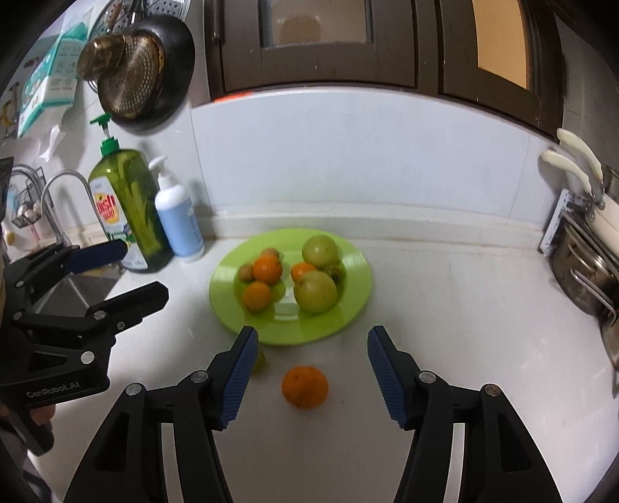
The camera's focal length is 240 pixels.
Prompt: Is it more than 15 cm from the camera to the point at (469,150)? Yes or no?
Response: yes

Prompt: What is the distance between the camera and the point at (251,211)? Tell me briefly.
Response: I'd say 40.8 cm.

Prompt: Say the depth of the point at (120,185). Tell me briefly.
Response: It's roughly 25.4 cm from the lens.

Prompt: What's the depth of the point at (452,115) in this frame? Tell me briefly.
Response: About 26.2 cm.

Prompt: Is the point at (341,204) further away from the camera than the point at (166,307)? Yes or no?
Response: yes

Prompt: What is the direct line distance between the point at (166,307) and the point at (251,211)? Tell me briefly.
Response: I get 22.0 cm.

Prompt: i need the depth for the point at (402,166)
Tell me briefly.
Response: I'd estimate 33.4 cm.

